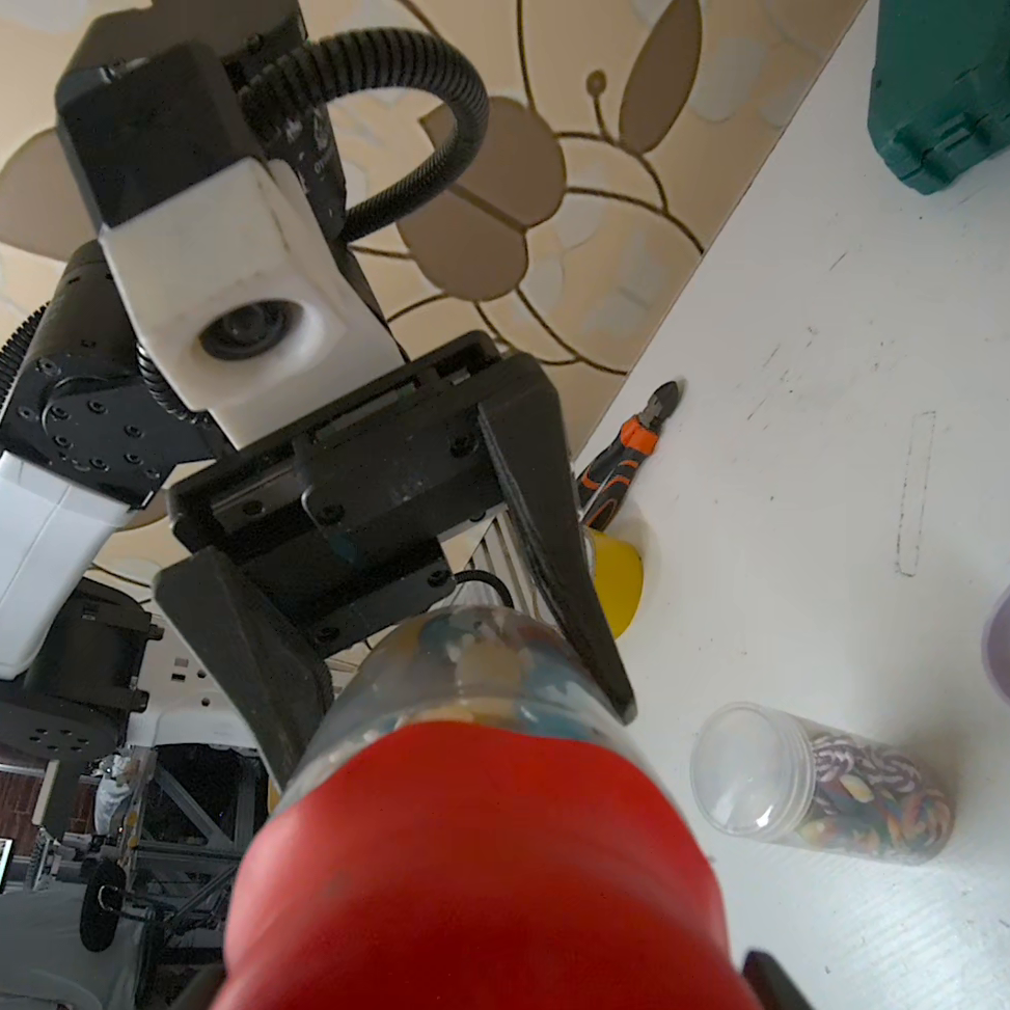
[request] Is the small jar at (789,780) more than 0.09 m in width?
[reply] no
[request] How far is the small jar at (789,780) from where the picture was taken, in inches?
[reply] 11.0 in
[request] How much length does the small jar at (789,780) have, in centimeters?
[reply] 12.3 cm
